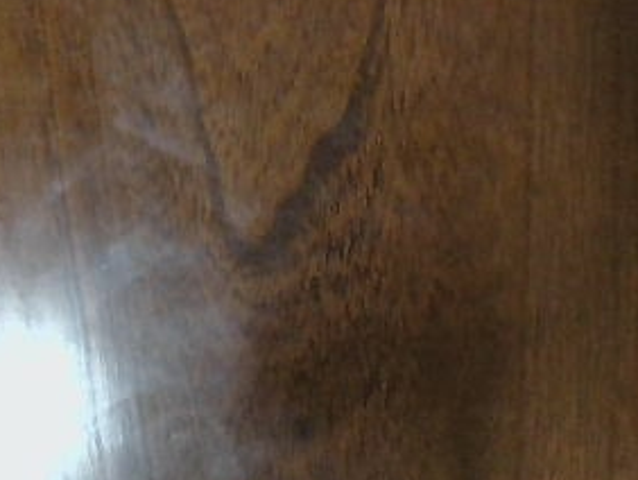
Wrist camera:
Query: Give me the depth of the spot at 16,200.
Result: 265 mm.
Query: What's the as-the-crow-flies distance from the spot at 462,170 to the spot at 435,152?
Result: 8 mm.
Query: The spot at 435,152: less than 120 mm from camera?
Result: No.
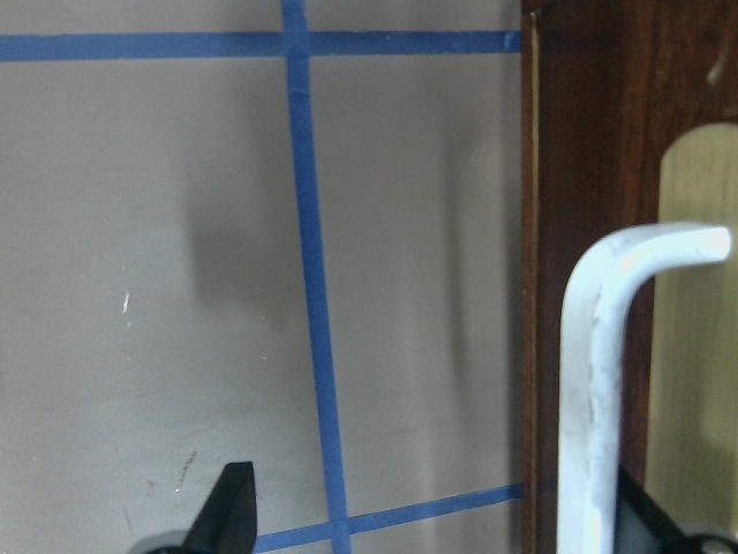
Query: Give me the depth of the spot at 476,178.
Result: 261 mm.
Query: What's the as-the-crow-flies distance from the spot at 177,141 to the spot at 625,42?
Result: 178 mm.
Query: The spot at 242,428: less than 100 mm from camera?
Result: No.
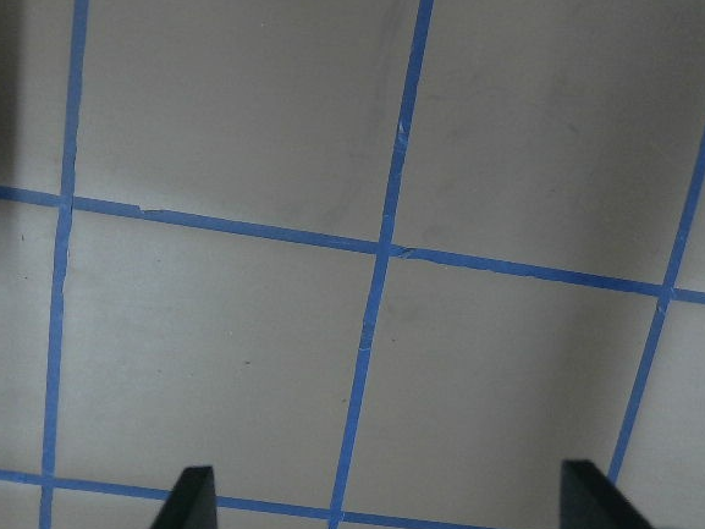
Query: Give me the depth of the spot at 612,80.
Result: 443 mm.
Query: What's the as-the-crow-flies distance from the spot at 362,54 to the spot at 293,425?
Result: 305 mm.
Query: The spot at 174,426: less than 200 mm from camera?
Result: No.
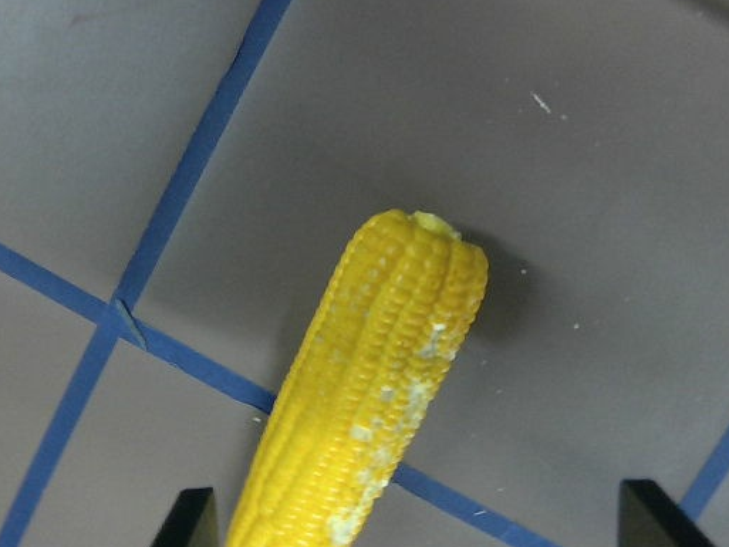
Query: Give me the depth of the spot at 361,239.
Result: 221 mm.
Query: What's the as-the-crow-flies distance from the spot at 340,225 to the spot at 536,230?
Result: 75 mm.
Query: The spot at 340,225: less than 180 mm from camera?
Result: No.
